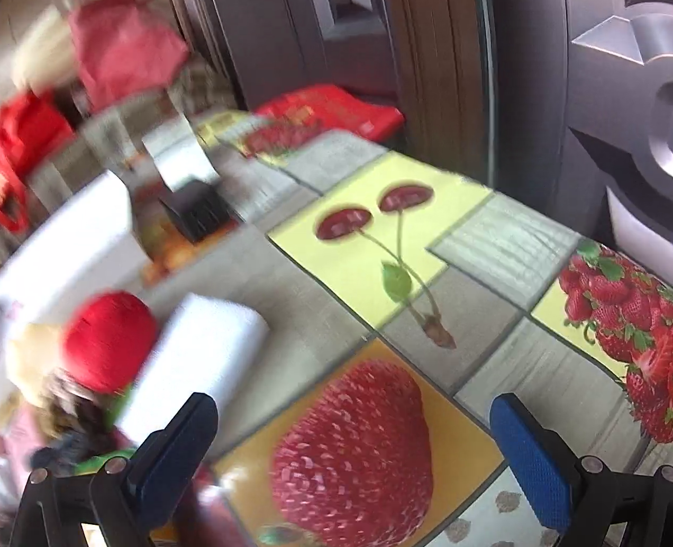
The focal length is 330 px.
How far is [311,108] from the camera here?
659 mm

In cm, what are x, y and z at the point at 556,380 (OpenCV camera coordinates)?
(9.4, 4.4, 11.0)

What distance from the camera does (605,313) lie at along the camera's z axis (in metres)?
0.117

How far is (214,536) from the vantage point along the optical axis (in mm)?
99

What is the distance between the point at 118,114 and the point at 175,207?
557mm

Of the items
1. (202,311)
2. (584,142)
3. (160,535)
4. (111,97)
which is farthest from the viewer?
(111,97)

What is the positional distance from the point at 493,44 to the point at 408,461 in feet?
1.172

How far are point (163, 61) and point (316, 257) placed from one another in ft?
2.127

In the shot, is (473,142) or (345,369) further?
(473,142)

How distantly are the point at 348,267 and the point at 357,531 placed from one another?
13.6cm

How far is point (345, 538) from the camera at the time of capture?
9.2cm

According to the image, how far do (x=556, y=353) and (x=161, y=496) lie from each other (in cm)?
15.7

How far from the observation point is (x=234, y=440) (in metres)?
0.131

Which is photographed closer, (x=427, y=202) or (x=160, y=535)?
(x=160, y=535)

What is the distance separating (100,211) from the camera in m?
0.383

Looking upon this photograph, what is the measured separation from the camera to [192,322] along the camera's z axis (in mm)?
158

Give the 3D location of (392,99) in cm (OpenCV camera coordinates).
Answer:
(10.4, -33.9, 56.0)

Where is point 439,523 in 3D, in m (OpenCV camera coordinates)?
(0.037, 0.091, 0.088)

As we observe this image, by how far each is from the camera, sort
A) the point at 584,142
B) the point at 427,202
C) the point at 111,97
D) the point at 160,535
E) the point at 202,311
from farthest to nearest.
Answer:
the point at 111,97 → the point at 584,142 → the point at 427,202 → the point at 202,311 → the point at 160,535

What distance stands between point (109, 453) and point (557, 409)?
0.760ft

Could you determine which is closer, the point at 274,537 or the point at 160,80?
the point at 274,537

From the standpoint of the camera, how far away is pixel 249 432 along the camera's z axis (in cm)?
13.3

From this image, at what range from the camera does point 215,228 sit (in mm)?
261
